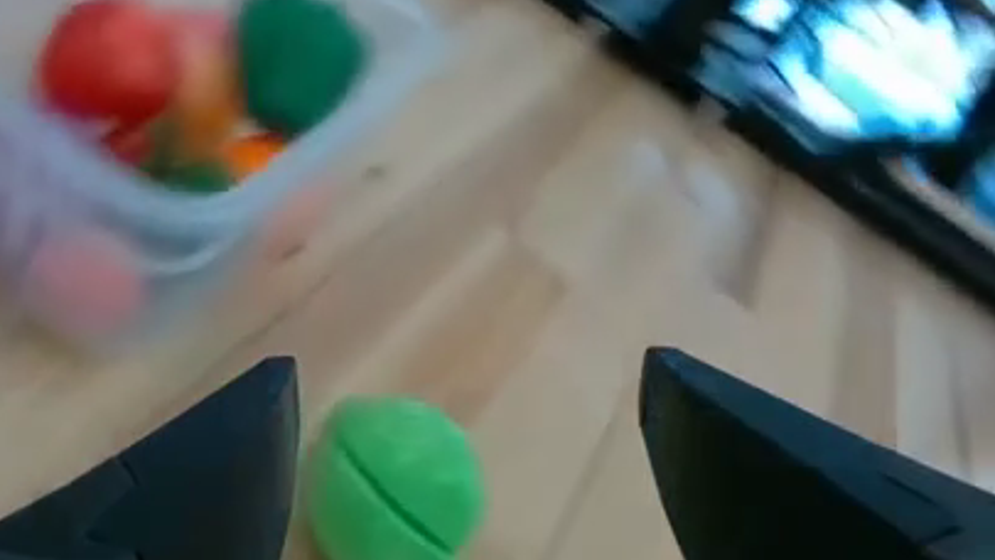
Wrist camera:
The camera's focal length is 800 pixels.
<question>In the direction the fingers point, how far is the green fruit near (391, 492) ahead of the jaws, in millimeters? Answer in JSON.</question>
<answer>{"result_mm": 77}</answer>
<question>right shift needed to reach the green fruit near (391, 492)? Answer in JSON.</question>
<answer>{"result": false}</answer>
